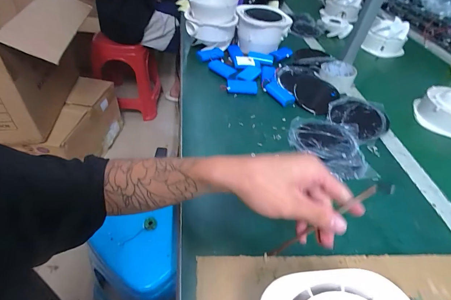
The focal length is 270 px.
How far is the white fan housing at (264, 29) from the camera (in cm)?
78.3
